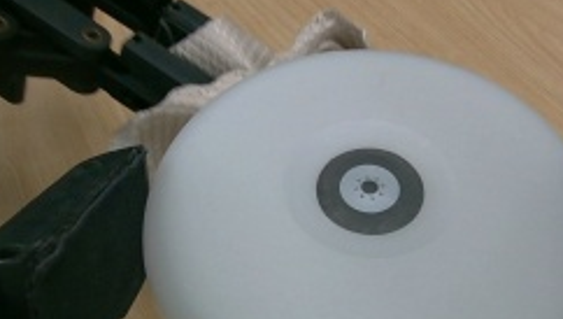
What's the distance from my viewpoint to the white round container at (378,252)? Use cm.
7.2 centimetres
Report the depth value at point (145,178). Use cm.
8.7 centimetres
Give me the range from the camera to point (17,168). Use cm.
26.7 centimetres
